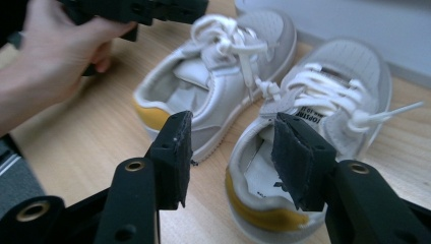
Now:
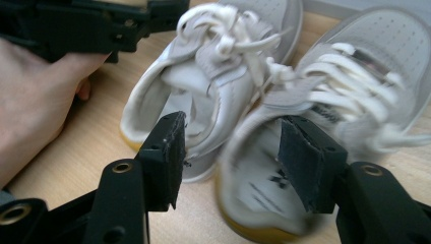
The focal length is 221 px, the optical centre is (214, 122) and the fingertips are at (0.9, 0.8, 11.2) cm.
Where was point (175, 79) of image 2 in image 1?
[184, 73]
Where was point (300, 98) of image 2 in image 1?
[287, 105]
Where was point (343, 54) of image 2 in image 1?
[313, 71]
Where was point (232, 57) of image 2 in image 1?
[228, 56]
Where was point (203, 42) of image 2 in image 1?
[209, 44]
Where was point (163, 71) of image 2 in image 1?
[175, 66]
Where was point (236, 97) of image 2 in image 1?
[228, 88]
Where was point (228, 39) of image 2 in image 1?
[226, 40]
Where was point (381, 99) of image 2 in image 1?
[349, 98]
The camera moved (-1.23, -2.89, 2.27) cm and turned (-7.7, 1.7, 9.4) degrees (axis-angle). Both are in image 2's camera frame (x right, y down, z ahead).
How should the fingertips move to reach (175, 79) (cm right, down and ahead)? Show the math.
Match in image 1: (184, 73)
Lens distortion: small
With the camera's turn undone = (184, 73) rotated by (7.7, -1.7, -9.4) degrees = (166, 47)
Disparity in y = 47 - 79 = -32 px
Pixels from centre = 47 - 122 = -75 px
Depth = (focal length * move down - pixels from centre * move ahead) / disparity = (221 * (-2.89) - (-75) * 2.27) / (-32) = (-638.69 - (-170.25)) / (-32) = -468.44 / (-32) = 14.6 cm
Right of the camera = (x - centre x) * depth / focal length = (175 - 214) * 14.6 / 221 = -2.6 cm
Down from the camera = (y - centre y) * depth / focal length = (79 - 122) * 14.6 / 221 = -2.8 cm
Offset = (right, down, depth) - fingertips = (-2.6, -2.8, 14.6) - (0.9, 0.8, 11.2) = (-3.5, -3.6, 3.4) cm
Would closing now pinch that exact spot? no
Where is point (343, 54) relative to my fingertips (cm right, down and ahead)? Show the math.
Match in image 1: (313, 71)
Lens distortion: small
With the camera's turn undone = (313, 71) rotated by (7.7, -1.7, -9.4) degrees = (297, 24)
Disparity in x = 297 - 343 = -46 px
Pixels from centre = 297 - 214 = 83 px
Depth = (focal length * move right - pixels from centre * move ahead) / disparity = (221 * (-1.23) - 83 * 2.27) / (-46) = (-271.83 - 188.41) / (-46) = -460.24 / (-46) = 10.0 cm
Right of the camera = (x - centre x) * depth / focal length = (343 - 214) * 10.0 / 221 = 5.8 cm
Down from the camera = (y - centre y) * depth / focal length = (54 - 122) * 10.0 / 221 = -3.1 cm
Offset = (right, down, depth) - fingertips = (5.8, -3.1, 10.0) - (0.9, 0.8, 11.2) = (4.9, -3.9, -1.2) cm
Would closing now pinch that exact spot? no
